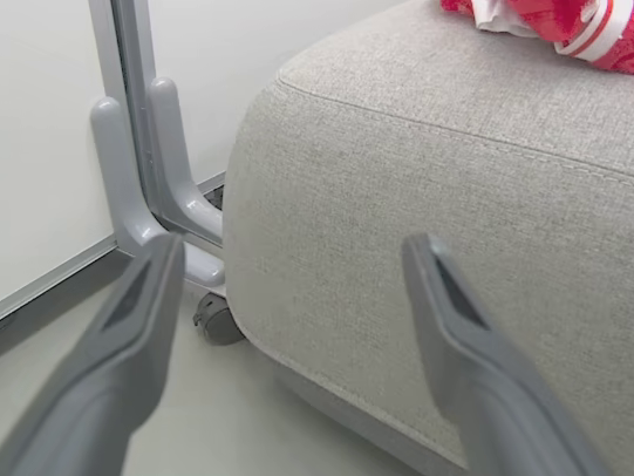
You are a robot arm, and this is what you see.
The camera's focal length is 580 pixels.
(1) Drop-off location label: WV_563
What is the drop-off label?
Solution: WV_563
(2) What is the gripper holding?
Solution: Nothing
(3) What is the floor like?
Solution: It is a smooth, plain, light grey floor.
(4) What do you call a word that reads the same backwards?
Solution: A palindrome
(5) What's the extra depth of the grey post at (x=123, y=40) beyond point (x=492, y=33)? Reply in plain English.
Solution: Around 22.3 centimeters deeper.
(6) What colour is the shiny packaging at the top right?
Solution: It is red and white.
